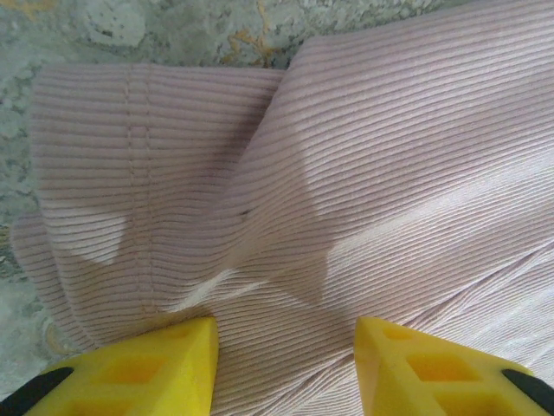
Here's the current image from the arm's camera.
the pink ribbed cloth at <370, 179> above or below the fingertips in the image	Above
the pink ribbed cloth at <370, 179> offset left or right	Right 19 mm
